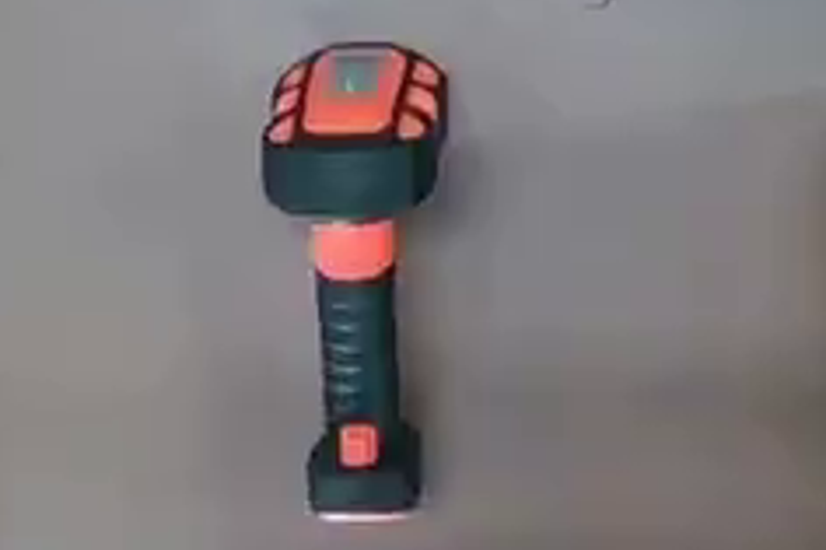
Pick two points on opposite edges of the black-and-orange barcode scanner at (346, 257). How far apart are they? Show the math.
Actual size: about 20.2 cm
Edge pixels: (329, 515), (361, 43)
Apparent size = sqrt((361 - 329)^2 + (515 - 43)^2) = 473 px
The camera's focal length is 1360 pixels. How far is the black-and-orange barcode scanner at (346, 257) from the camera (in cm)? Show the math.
Depth = focal length * actual size / apparent size = 1360 * 20.2 / 473 = 58.1 cm
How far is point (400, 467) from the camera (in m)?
0.590
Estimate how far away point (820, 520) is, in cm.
62.8
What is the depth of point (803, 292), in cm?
60.5
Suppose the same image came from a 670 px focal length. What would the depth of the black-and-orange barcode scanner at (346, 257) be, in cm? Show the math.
Depth = focal length * actual size / apparent size = 670 * 20.2 / 473 = 28.6 cm
